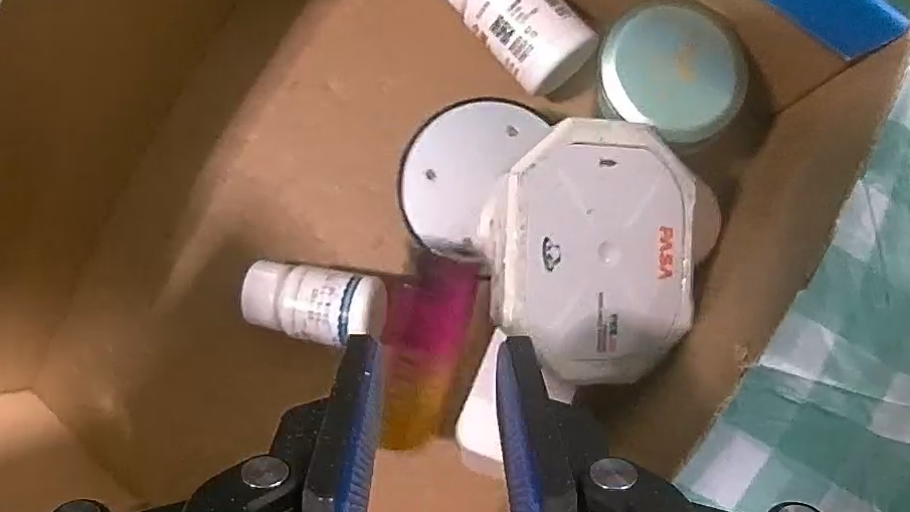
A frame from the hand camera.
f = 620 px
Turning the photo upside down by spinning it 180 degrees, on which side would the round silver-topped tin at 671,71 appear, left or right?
Left.

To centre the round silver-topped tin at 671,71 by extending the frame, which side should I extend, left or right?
Right.

